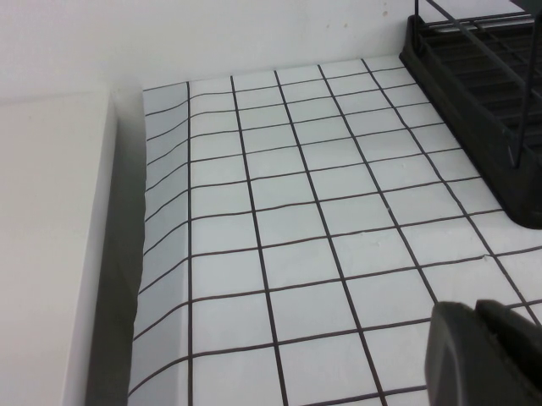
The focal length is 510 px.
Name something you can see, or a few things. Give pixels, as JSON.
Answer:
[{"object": "table", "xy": [297, 211]}, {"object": "dish rack", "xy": [483, 93]}]

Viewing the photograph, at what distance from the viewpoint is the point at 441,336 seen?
0.11 m

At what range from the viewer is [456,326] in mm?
100

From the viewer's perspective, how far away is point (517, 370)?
0.09 metres

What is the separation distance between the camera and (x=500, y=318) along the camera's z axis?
0.339ft

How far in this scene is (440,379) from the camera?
4.20 inches

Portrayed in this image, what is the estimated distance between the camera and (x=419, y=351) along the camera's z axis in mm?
367
